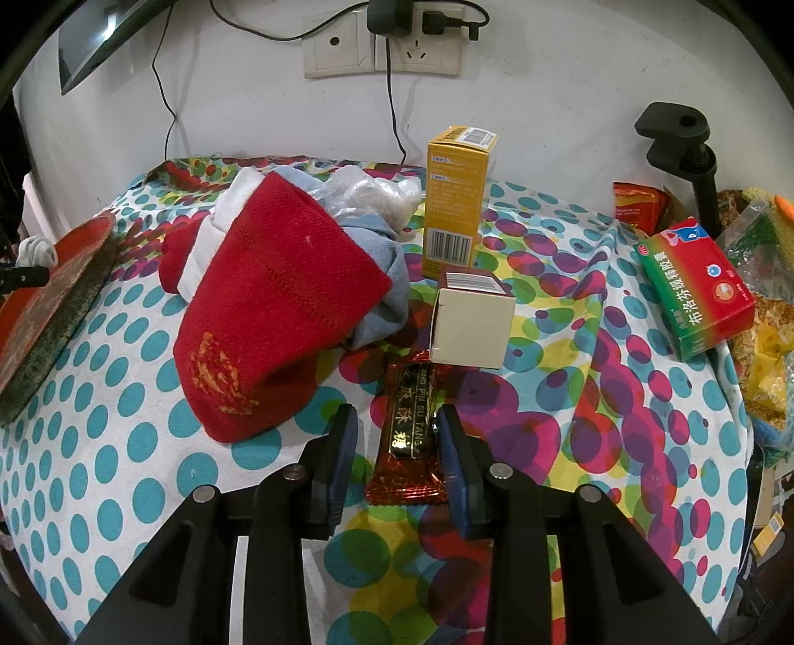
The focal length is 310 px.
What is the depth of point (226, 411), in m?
0.098
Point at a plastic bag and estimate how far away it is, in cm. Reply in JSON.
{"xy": [372, 196], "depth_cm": 18.6}
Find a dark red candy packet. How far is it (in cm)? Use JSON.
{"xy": [410, 437], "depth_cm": 11.0}
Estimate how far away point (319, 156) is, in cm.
32.5
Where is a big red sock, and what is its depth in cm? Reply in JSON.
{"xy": [278, 318], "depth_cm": 9.3}
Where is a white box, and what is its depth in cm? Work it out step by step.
Position in the image: (472, 323)
Edges: (432, 312), (511, 325)
Span in the image = sqrt((511 - 432)**2 + (325 - 312)**2) = 80 px
Real span ~ 2.9 cm
Depth = focal length * real span / span in the image = 310 * 2.9 / 80 = 11.2 cm
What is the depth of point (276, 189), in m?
0.105
